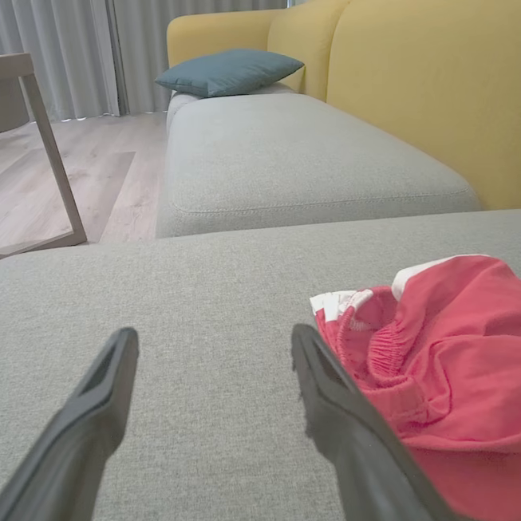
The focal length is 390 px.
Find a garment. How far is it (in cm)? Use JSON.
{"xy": [480, 381], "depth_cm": 19.5}
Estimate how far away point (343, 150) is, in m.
0.751
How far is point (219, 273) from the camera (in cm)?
38.2
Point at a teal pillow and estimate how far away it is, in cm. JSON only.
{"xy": [232, 73], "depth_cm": 154.4}
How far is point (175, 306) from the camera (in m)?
0.340
